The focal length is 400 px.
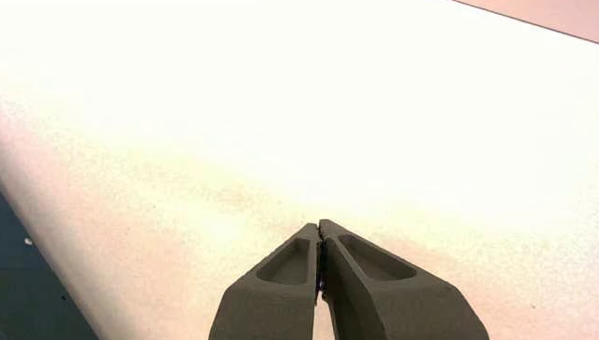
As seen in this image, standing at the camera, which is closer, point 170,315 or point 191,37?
point 170,315

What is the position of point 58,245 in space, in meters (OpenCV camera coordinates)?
(-0.184, 0.057, 0.299)

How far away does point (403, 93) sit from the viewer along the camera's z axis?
321mm

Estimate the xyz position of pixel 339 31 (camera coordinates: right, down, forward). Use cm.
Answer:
(3.4, -12.0, 34.0)

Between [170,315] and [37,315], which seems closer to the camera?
[37,315]

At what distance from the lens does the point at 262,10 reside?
1.143 ft

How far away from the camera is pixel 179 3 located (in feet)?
1.164

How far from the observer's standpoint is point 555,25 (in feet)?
1.074

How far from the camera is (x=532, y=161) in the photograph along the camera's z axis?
0.301m

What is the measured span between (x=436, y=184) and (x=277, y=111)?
0.448 feet

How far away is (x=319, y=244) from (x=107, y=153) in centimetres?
25.8

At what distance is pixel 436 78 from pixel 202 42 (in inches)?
7.93

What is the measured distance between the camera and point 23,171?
12.47 inches

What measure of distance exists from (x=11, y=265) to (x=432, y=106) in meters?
0.317

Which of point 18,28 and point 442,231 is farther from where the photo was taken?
point 18,28

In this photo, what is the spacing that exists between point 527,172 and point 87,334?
33.3cm

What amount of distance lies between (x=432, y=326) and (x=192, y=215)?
252 mm

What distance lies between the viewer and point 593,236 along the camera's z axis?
0.285 meters

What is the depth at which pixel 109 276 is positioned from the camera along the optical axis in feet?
0.956

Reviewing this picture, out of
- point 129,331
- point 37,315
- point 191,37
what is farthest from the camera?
point 191,37

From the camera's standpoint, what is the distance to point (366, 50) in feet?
1.093

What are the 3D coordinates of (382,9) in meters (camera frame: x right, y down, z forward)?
(0.073, -0.140, 0.344)

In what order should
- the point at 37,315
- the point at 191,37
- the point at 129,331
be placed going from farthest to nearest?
1. the point at 191,37
2. the point at 129,331
3. the point at 37,315
